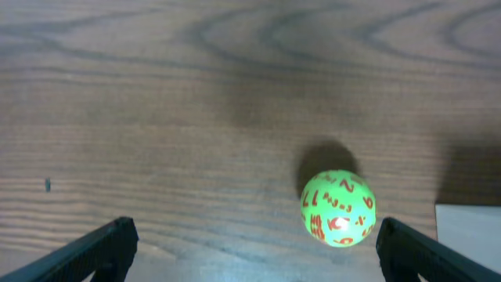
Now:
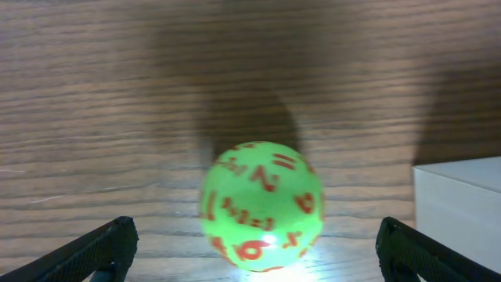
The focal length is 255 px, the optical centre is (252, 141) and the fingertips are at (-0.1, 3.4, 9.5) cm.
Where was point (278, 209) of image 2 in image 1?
[353, 201]
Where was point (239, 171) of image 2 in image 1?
[332, 181]
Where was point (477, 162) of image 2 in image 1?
[480, 207]
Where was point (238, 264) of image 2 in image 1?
[326, 234]
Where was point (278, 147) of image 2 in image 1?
[351, 173]
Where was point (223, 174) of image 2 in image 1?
[322, 182]
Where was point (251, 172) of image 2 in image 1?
[339, 181]
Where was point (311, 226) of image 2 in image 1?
[371, 216]
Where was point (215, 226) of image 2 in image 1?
[317, 209]
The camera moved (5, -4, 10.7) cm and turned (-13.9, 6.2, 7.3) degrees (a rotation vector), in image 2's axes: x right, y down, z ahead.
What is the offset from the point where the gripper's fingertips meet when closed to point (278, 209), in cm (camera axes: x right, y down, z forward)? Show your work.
Match in image 1: (353, 201)
Lens distortion: small
Without the rotation = (353, 201) rotated by (13.9, -6.2, -7.3) degrees = (323, 126)
Parallax in y = 126 - 209 = -83 px
Pixels from centre = 126 - 141 = -15 px
Depth = (focal length × move down - pixels from centre × move ahead) / parallax = (255 × (-4) - (-15) × 10.7) / (-83) = (-1020 - (-160.5)) / (-83) = -859.5 / (-83) = 10.4 cm
Right of the camera = (x - centre x) × depth / focal length = (278 - 252) × 10.4 / 255 = 1.1 cm
Down from the camera = (y - centre y) × depth / focal length = (209 - 141) × 10.4 / 255 = 2.8 cm
Offset = (right, down, depth) - fingertips = (1.1, 2.8, 10.4) - (-0.1, 3.4, 9.5) = (1.2, -0.6, 0.9) cm
Between the fingers? maybe
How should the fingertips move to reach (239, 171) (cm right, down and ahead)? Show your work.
Match in image 1: (332, 181)
Lens distortion: small
Without the rotation = (332, 181) rotated by (13.9, -6.2, -7.3) degrees = (303, 110)
Parallax in x = 303 - 239 = 64 px
Pixels from centre = 303 - 252 = 51 px
Depth = (focal length × move right - pixels from centre × move ahead) / parallax = (255 × 5 - 51 × 10.7) / 64 = (1275 - 545.7) / 64 = 729.3 / 64 = 11.4 cm
Right of the camera = (x - centre x) × depth / focal length = (239 - 252) × 11.4 / 255 = -0.6 cm
Down from the camera = (y - centre y) × depth / focal length = (171 - 141) × 11.4 / 255 = 1.3 cm
Offset = (right, down, depth) - fingertips = (-0.6, 1.3, 11.4) - (-0.1, 3.4, 9.5) = (-0.5, -2.1, 1.9) cm
Between the fingers? no
